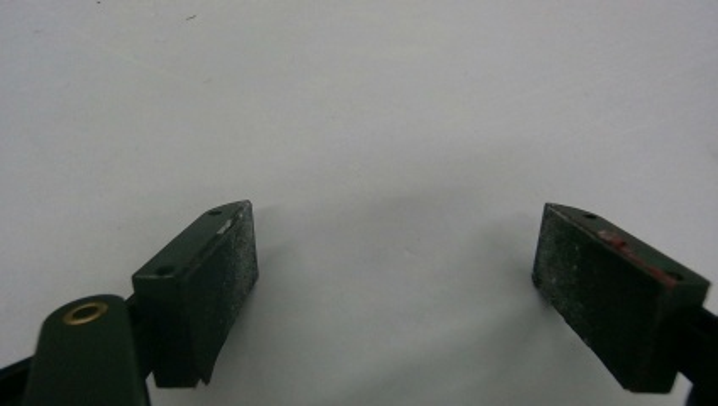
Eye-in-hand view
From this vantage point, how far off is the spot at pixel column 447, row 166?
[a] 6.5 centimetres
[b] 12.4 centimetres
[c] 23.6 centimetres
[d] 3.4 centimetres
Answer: [b]
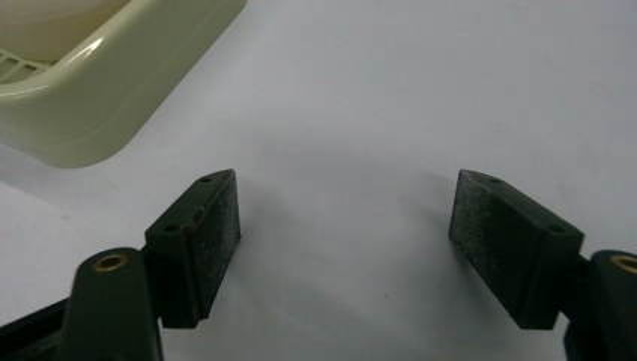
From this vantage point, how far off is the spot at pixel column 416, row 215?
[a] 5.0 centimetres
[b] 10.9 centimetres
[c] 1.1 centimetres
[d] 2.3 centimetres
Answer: [b]
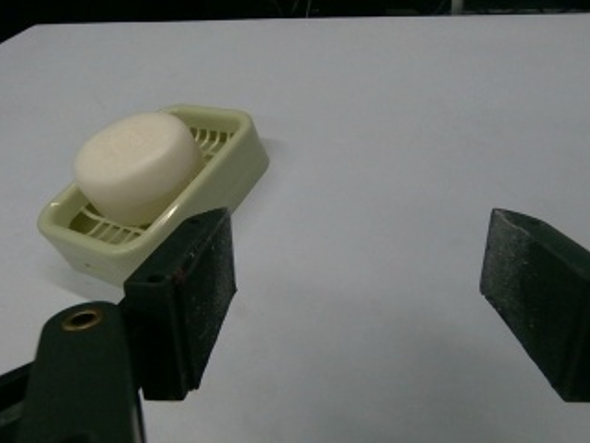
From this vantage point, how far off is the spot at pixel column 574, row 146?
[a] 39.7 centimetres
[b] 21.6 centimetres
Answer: [b]
